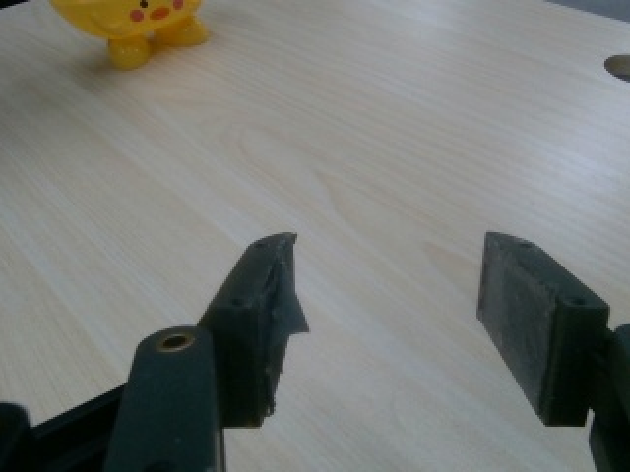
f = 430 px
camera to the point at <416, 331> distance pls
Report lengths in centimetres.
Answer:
19.2 centimetres.
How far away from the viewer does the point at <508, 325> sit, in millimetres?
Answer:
It's about 86 millimetres away.
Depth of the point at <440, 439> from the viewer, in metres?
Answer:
About 0.161 metres from the camera.
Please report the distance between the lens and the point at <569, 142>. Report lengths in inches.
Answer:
Approximately 10.6 inches.
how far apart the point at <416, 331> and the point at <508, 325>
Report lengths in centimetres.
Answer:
10.9 centimetres or so.
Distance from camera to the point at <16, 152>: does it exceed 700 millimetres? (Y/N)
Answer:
N
